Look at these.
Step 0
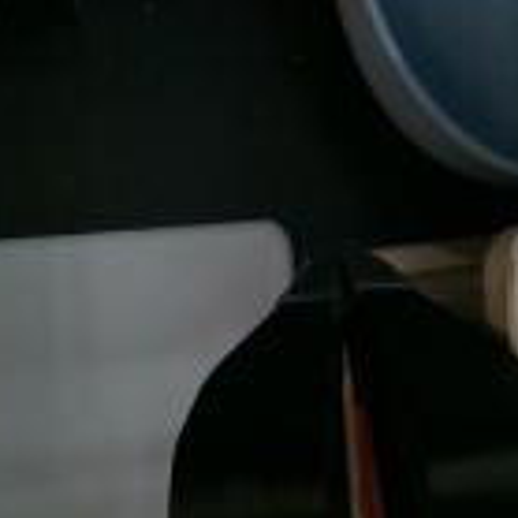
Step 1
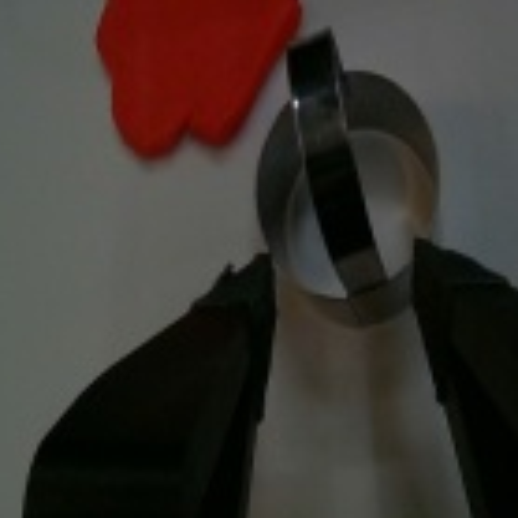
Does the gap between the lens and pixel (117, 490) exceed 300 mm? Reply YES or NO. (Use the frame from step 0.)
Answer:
NO
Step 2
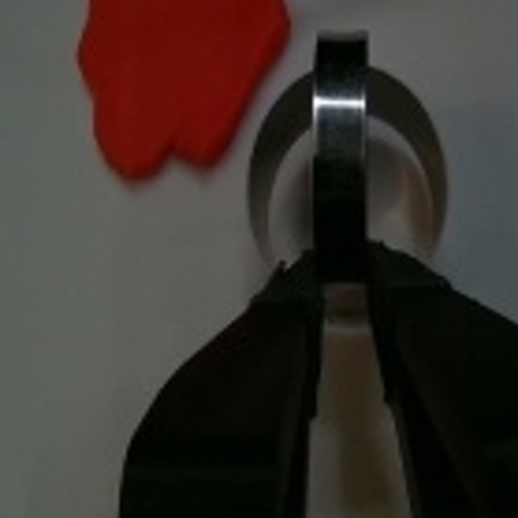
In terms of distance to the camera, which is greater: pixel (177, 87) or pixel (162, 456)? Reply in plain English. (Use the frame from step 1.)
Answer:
The farther one is pixel (177, 87).
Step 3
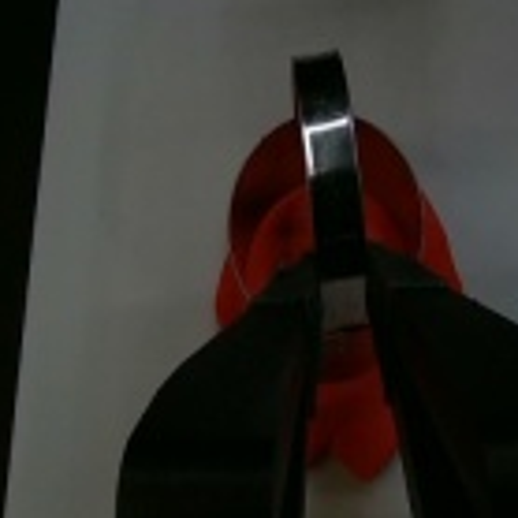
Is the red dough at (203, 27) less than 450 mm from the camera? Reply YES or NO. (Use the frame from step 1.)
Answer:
YES
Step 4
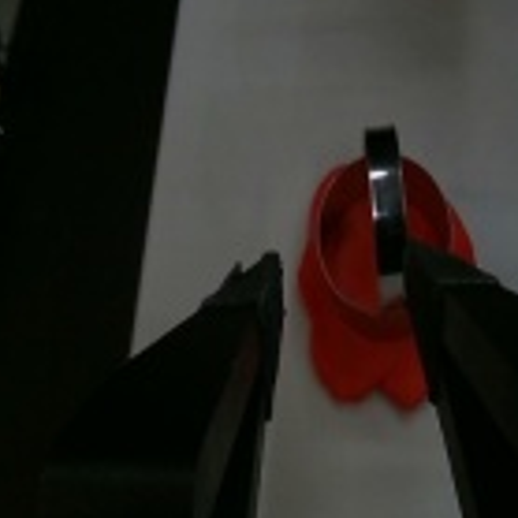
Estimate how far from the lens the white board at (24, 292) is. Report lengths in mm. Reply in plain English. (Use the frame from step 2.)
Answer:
232 mm or so.
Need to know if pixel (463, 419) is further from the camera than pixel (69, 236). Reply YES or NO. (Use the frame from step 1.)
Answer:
NO
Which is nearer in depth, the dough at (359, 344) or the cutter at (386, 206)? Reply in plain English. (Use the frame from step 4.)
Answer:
I'd say the cutter.
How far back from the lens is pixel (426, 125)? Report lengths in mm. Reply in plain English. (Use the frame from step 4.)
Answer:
About 289 mm from the camera.
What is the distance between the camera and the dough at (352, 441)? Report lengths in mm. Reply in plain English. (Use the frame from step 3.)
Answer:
Somewhere near 187 mm.
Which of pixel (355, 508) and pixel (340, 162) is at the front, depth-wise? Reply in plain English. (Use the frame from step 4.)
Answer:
Looks like pixel (355, 508).
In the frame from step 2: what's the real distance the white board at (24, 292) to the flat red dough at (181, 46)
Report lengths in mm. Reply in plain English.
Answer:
They're about 92 mm apart.
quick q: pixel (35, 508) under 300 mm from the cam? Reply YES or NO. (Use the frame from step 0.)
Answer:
YES
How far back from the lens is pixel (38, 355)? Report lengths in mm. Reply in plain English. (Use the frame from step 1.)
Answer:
Around 229 mm.
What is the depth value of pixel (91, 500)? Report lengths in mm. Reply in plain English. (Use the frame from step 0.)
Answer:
Somewhere near 191 mm.
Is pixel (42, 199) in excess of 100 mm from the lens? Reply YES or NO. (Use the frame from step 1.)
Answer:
YES
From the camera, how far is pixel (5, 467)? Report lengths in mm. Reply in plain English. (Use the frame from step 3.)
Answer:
It's 234 mm away.
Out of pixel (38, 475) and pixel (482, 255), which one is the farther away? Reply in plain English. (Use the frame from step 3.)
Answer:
That would be pixel (38, 475).
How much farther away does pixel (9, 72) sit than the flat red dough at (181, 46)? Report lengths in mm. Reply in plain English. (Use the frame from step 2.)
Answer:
About 42 mm further away.
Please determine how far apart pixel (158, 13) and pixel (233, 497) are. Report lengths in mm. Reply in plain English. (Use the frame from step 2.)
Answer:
They're about 184 mm apart.
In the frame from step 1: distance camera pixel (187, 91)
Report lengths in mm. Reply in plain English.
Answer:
Roughly 224 mm.
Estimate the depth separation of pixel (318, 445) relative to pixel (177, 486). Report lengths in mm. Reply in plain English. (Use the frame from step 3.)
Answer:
by 116 mm
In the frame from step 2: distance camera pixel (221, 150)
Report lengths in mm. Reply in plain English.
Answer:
213 mm.
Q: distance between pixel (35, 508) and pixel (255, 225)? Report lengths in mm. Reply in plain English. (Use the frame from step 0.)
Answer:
Roughly 94 mm in a straight line.
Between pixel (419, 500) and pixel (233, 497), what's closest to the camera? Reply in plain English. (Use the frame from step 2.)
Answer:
Closer: pixel (233, 497)
